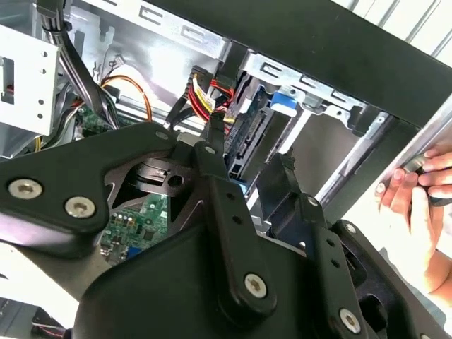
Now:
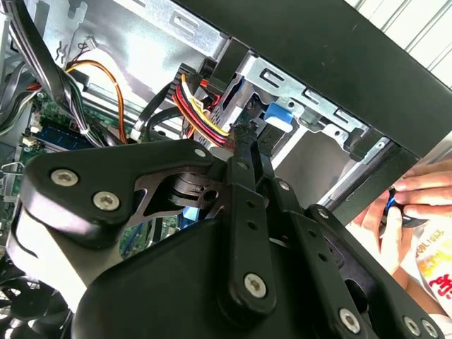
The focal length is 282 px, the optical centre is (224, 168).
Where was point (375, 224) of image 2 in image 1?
[404, 207]
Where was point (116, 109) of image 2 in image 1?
[146, 116]
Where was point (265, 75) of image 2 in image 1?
[265, 68]
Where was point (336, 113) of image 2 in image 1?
[333, 94]
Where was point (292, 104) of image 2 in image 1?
[293, 91]
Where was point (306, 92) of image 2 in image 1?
[303, 79]
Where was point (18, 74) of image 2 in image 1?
[64, 93]
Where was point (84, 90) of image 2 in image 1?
[117, 101]
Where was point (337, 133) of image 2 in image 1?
[339, 113]
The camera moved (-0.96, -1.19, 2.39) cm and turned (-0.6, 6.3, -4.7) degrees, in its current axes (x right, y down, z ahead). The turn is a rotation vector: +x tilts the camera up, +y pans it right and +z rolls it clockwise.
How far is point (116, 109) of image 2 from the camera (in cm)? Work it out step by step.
In image 1: (146, 116)
Lens distortion: small
With the camera's turn undone = (146, 116) rotated by (0.6, -6.3, 4.7) degrees = (116, 103)
Disparity in y = 103 - 109 = -6 px, too small to triangulate
Estimated depth ≈ 30.7 cm
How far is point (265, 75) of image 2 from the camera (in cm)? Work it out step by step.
In image 1: (265, 68)
Lens distortion: small
With the camera's turn undone = (265, 68) rotated by (0.6, -6.3, 4.7) degrees = (242, 68)
Disparity in x = 242 - 265 = -23 px
Pixels from centre = 242 - 224 = 18 px
Depth = (focal length × move right - pixels from centre × move ahead) / disparity = (282 × (-0.96) - 18 × 2.39) / (-23) = (-270.72 - 43.02) / (-23) = -313.74 / (-23) = 13.6 cm
